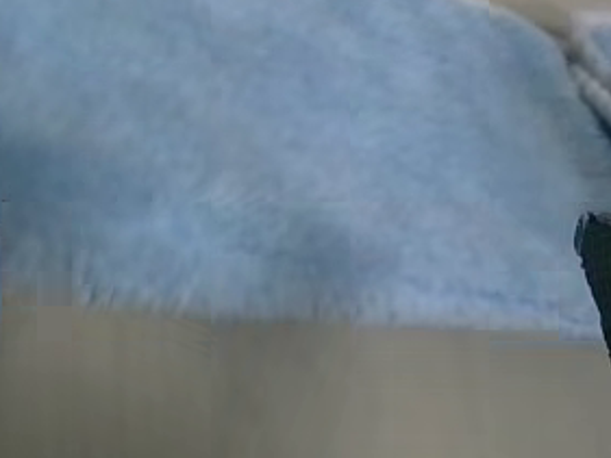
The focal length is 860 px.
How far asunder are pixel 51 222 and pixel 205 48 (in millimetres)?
53

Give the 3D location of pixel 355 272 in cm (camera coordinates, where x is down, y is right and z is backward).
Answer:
(0.8, 0.9, -16.9)

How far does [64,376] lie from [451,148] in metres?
0.12

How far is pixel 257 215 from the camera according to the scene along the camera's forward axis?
15.6 cm

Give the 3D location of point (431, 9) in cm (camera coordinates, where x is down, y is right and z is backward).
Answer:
(-6.0, 3.4, -23.6)

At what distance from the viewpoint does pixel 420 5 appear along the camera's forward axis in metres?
0.23

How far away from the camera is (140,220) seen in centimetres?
13.5

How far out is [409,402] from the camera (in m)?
0.17

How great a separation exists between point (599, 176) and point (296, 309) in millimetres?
131

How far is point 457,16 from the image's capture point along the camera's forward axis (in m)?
0.24

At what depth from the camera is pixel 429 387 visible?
178mm

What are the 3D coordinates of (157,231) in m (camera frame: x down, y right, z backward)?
(0.000, -0.024, -0.138)

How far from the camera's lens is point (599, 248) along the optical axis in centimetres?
10.5

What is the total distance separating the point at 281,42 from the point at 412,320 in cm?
6.3

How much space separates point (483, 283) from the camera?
192 mm

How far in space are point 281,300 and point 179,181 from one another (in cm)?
3.0

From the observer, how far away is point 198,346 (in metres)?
0.14
